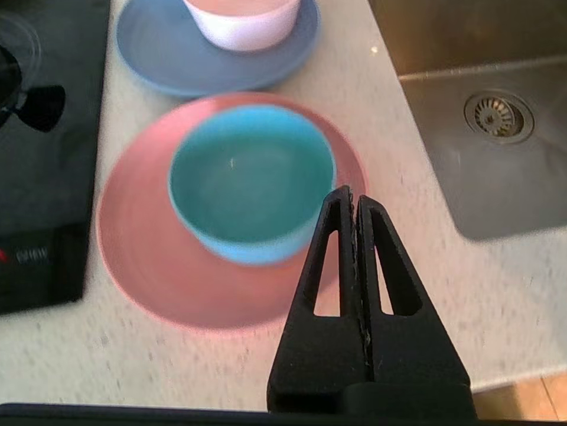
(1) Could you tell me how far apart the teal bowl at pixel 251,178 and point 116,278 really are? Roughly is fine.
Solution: Approximately 12 cm.
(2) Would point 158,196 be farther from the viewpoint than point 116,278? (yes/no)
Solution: Yes.
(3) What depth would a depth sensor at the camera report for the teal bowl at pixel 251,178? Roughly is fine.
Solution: Approximately 31 cm.
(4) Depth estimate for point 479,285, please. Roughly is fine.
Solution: Approximately 27 cm.
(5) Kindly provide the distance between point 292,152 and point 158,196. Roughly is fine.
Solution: Approximately 11 cm.
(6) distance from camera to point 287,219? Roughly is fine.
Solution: Approximately 29 cm.
